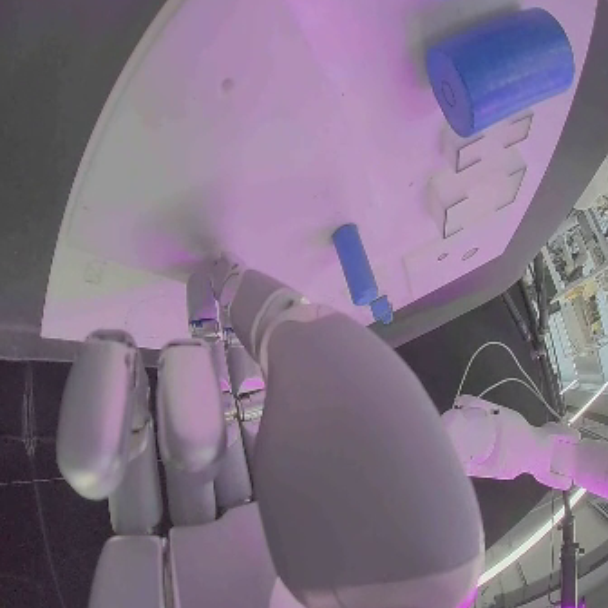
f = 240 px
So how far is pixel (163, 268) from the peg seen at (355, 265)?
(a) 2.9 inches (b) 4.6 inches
b
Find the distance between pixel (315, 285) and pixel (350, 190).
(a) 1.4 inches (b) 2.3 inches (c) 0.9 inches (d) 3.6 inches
d
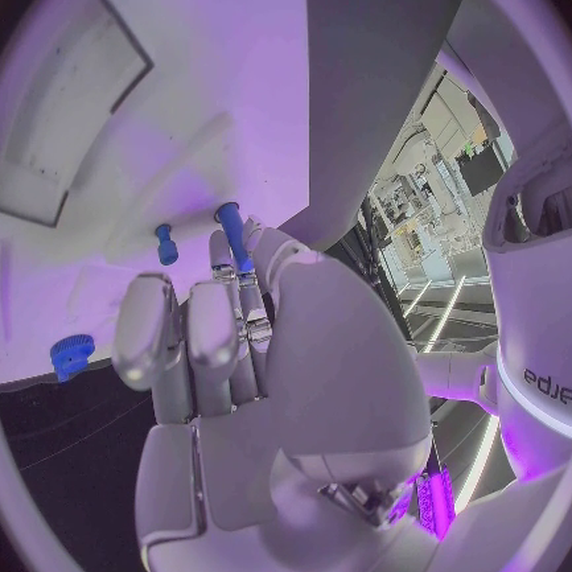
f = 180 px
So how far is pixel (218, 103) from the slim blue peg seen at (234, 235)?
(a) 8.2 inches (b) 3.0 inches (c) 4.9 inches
b
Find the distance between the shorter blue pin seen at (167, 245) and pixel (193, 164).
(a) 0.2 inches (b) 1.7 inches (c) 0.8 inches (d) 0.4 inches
b
